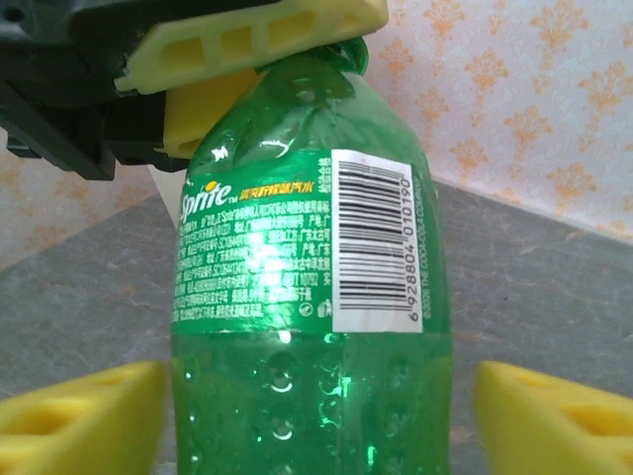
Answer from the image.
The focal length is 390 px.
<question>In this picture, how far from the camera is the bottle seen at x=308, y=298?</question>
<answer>6.8 cm</answer>
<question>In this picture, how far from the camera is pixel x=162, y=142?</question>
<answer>10.9 cm</answer>
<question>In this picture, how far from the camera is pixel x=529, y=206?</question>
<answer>56.3 cm</answer>
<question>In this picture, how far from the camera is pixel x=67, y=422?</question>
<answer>6.5 cm</answer>
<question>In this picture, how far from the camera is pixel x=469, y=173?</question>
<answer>60.8 cm</answer>
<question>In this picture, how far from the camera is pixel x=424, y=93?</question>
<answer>59.5 cm</answer>
